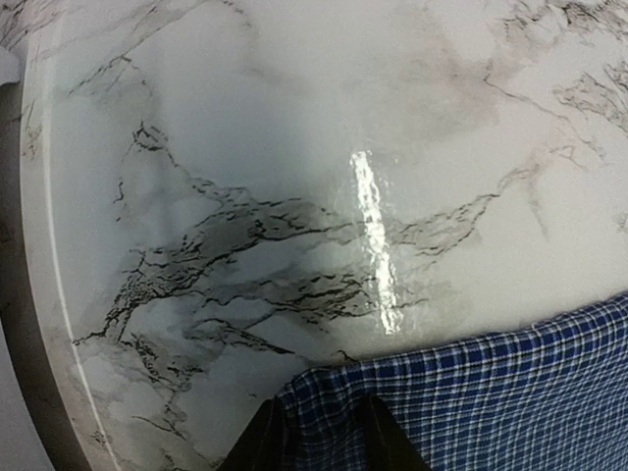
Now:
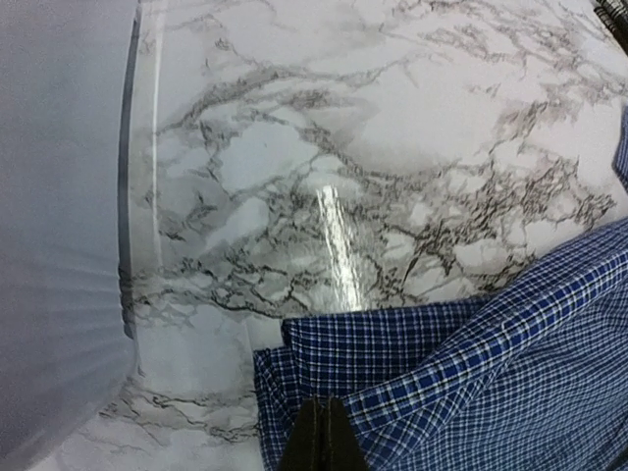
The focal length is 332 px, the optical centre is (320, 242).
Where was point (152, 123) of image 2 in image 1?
[65, 321]
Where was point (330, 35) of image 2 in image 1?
[381, 100]
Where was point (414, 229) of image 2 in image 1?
out of view
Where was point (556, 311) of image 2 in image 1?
out of view
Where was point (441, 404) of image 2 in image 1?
out of view
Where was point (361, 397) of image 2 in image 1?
moved
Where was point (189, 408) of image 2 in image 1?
out of view
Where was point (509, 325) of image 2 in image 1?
out of view
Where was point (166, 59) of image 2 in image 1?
[58, 176]
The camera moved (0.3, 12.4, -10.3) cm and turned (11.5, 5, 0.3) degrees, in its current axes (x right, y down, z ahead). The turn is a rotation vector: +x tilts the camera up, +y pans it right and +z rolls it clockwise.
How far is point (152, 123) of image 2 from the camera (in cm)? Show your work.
Match in image 1: (65, 321)
Lens distortion: too large to triangulate
Depth ~ 18.3 cm
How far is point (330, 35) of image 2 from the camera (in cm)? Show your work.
Match in image 1: (381, 100)
Lens distortion: too large to triangulate
Depth ~ 20.6 cm
